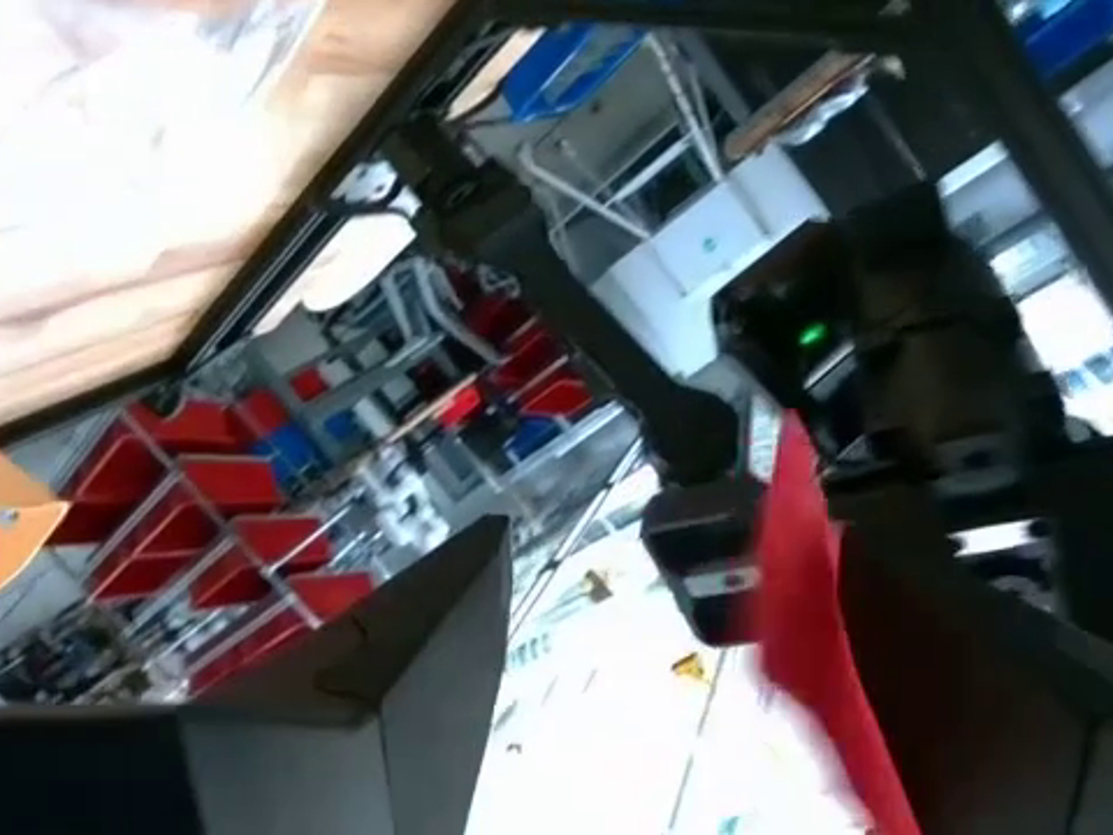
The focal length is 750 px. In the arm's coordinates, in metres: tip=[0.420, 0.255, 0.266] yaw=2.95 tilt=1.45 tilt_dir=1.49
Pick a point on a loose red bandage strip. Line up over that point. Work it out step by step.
Loose red bandage strip: at (810, 592)
Where the gripper would land: above the picture
Offset right in the picture ≈ 0.010 m
Offset up in the picture ≈ 0.002 m
Picture right, in the arm's axes = (cos(yaw), sin(yaw)) = (cos(2.95), sin(2.95)) = (-0.982, 0.190)
Picture up, in the arm's axes = (-sin(yaw), cos(yaw)) = (-0.190, -0.982)
Move = offset right · picture right + offset up · picture up = 0.010 · (-0.982, 0.190) + 0.002 · (-0.190, -0.982) = (-0.010, 0.000) m
Goal = tip + move = (0.420, 0.255) + (-0.010, 0.000) = (0.410, 0.255) m
Distance to move = √((-0.010)² + 0.000²) = 0.010 m
Lined up before the move (within 0.02 m)? 0.010 < 0.02, so yes
